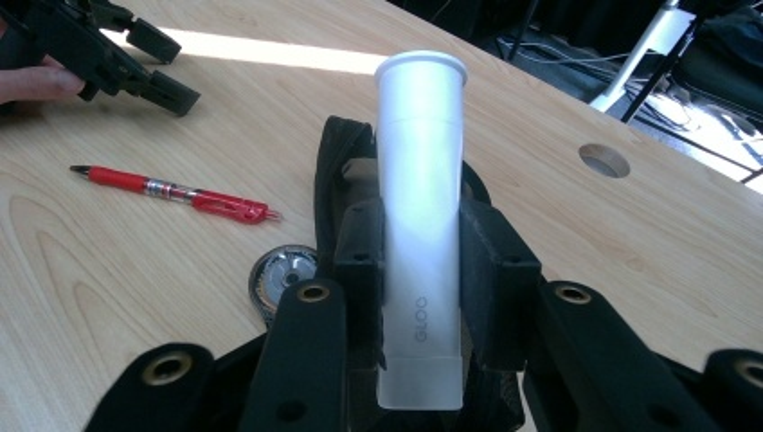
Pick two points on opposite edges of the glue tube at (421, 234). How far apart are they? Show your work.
Actual size ≈ 9.5 cm
Edges: (421, 51), (421, 409)
Apparent size = 409 − 51 = 358 px
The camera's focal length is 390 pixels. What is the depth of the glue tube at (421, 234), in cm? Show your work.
Distance = focal length × actual size / apparent size = 390 × 9.5 / 358 = 10.3 cm
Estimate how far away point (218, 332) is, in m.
0.217
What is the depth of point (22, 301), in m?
0.212
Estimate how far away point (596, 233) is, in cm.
30.9
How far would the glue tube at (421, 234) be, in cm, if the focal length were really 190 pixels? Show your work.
Distance = focal length × actual size / apparent size = 190 × 9.5 / 358 = 5.0 cm
